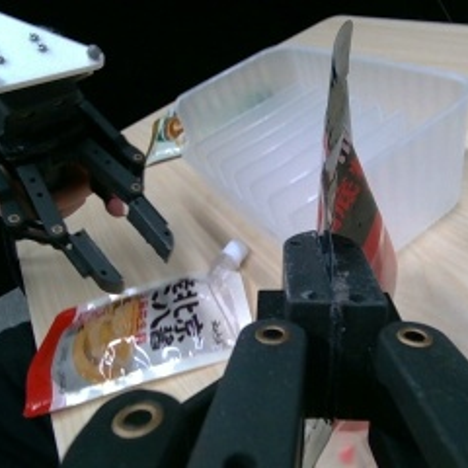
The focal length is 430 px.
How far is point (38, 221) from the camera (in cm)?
24.7
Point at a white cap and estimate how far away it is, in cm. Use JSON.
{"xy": [234, 248], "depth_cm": 32.6}
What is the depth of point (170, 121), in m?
0.555
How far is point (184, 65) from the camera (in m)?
1.081
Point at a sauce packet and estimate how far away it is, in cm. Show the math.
Pixel: (151, 332)
Endpoints: (29, 382), (245, 293)
Size in pixels = √((245 - 29)² + (382 - 293)²) = 234 px
Physical size ≈ 16.0 cm
Distance from the camera = focal length × physical size / size in pixels = 430 × 16.0 / 234 = 29.4 cm
